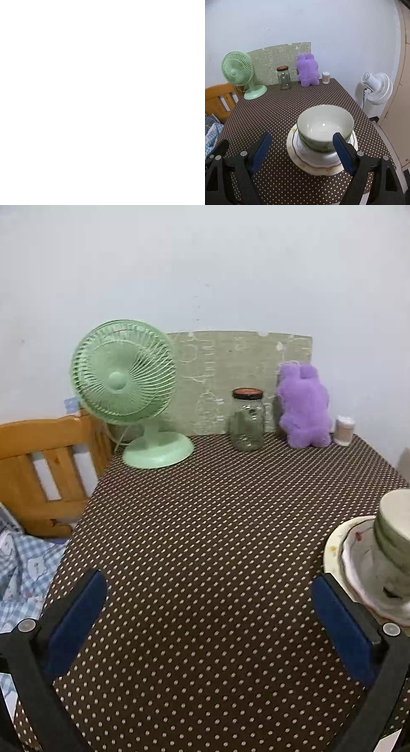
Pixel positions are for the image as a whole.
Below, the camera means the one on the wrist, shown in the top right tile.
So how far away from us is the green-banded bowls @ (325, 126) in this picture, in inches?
9.3 inches
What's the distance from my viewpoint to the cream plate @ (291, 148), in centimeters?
24.3 centimeters
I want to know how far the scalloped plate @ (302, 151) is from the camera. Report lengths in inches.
9.0 inches
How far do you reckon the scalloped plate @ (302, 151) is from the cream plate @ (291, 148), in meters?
0.034 meters
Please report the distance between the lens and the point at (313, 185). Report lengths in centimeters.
18.7 centimeters
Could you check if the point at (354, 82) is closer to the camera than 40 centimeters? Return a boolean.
false
